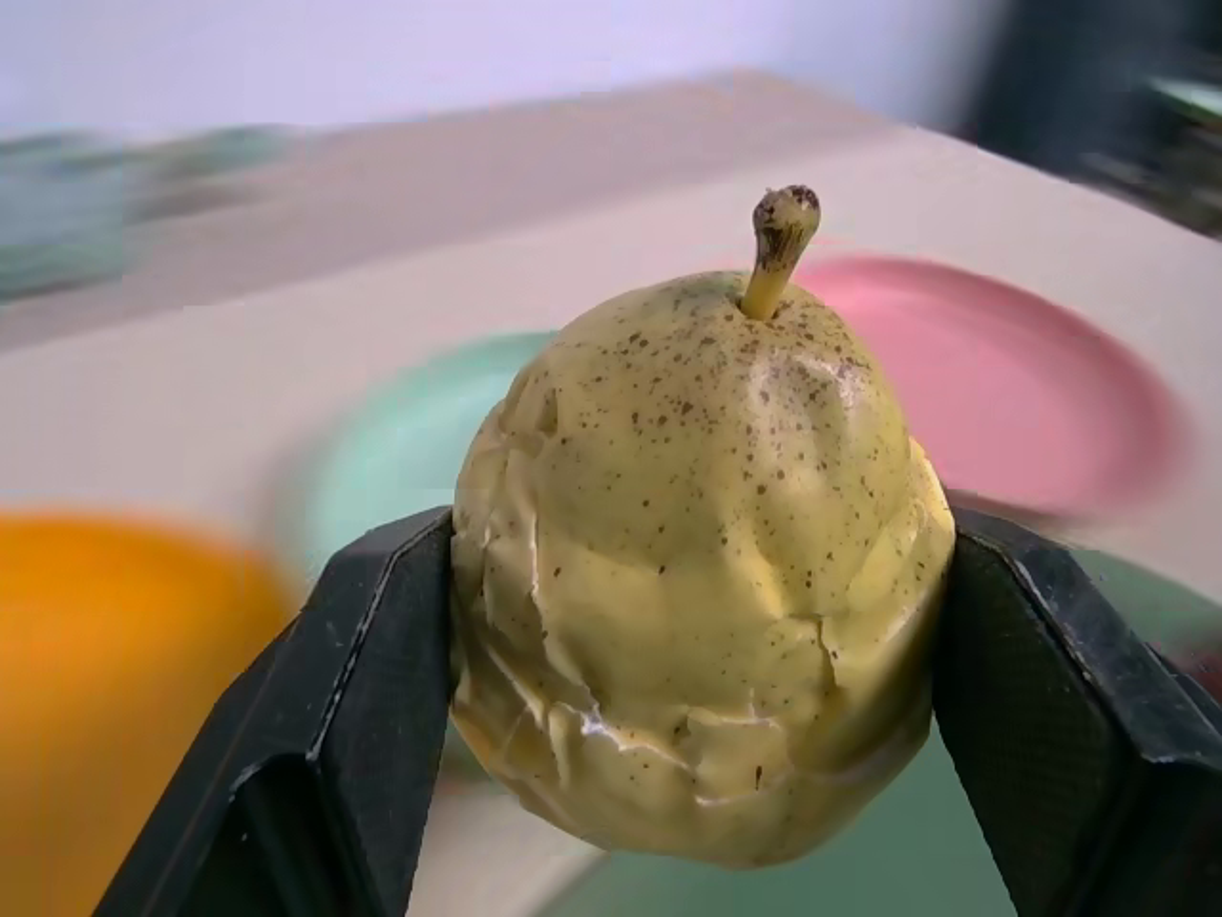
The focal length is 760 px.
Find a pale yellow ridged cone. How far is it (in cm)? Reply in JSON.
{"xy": [697, 554], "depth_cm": 7.3}
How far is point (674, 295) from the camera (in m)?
0.085
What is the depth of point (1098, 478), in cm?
30.9
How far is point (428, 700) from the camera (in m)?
0.082
